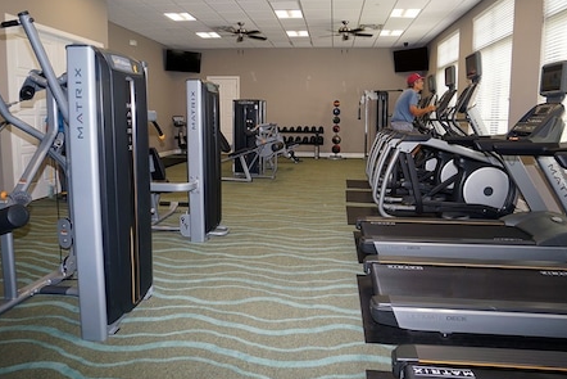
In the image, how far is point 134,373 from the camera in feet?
6.21

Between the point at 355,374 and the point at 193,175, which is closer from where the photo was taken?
the point at 355,374

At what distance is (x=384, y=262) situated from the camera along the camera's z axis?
2.67 meters

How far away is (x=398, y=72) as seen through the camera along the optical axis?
10875 mm

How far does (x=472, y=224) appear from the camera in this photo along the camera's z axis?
358cm

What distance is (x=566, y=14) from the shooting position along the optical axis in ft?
13.2

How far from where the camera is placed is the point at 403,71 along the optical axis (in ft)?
35.2

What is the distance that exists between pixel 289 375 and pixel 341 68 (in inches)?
410

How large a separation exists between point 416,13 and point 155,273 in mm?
6738

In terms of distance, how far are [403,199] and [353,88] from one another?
7009 mm

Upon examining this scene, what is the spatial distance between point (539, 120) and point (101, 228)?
3170 mm

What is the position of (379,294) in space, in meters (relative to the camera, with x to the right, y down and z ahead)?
(0.55, 0.59, 2.26)

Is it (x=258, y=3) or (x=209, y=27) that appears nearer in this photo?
(x=258, y=3)

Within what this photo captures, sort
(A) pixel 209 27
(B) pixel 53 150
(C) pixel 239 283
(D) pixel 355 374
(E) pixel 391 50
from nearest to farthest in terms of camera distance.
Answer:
(D) pixel 355 374
(B) pixel 53 150
(C) pixel 239 283
(A) pixel 209 27
(E) pixel 391 50

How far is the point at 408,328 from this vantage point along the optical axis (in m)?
2.06

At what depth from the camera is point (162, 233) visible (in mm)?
4007

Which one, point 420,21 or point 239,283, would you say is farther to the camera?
point 420,21

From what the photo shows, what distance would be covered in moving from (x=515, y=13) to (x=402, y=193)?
2924 mm

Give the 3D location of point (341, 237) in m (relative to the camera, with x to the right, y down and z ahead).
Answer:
(0.58, 0.46, 3.88)

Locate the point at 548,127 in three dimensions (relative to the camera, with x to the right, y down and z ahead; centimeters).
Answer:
(204, -48, 290)

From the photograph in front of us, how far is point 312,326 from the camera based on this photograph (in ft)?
7.46

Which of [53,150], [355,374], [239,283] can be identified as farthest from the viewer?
[239,283]

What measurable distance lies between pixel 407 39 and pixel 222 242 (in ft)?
27.1
